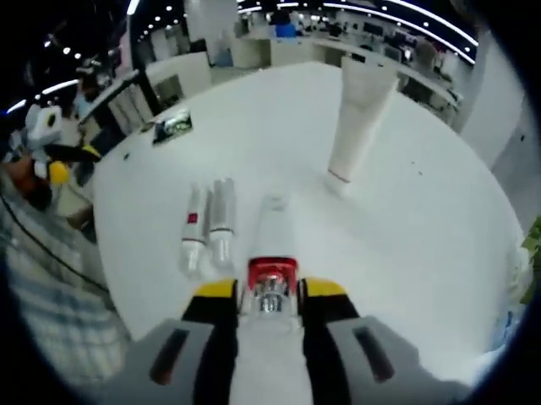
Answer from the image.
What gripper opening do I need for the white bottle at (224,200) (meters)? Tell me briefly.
To fit around the white bottle at (224,200), the fingers should spread 0.031 m.
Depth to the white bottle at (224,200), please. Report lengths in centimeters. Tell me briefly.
The estimated depth of the white bottle at (224,200) from the camera is 22.5 cm.
